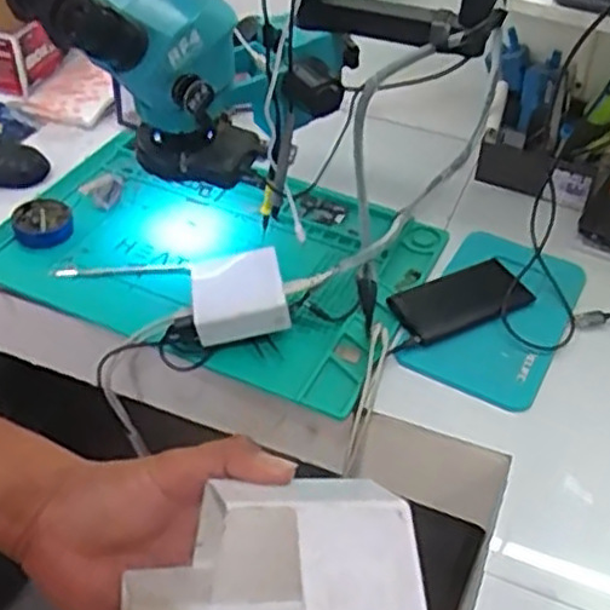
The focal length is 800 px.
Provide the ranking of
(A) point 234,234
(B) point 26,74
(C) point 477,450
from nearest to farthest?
(C) point 477,450 → (A) point 234,234 → (B) point 26,74

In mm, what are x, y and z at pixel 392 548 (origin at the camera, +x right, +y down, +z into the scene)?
(39, 106, 357)

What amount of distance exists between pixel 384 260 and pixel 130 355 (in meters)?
0.281

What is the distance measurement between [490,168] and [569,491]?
38.4cm

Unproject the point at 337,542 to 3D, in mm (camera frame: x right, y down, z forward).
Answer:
(14, 103, 354)

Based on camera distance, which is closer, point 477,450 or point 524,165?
point 477,450

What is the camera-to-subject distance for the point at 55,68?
1.022 metres

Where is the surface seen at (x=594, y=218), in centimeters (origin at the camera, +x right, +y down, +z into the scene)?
(34.1, -10.1, 91.8)

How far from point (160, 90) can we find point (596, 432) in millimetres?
568

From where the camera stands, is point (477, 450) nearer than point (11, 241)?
Yes

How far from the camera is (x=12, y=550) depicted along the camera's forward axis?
42.8 centimetres

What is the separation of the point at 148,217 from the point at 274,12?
32.0cm

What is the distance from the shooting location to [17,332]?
0.859 metres

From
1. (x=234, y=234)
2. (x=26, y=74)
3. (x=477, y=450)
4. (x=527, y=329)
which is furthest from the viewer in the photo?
(x=26, y=74)

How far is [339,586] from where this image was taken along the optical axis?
346mm

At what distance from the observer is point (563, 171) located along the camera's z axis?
2.975ft

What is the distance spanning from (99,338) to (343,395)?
0.252 meters

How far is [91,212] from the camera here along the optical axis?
0.889 m

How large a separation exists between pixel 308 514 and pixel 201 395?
47.8cm

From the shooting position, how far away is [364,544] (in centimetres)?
35.5

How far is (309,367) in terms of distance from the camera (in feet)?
2.489

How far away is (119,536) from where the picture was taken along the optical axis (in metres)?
0.409

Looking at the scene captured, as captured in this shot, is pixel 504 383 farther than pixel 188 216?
No
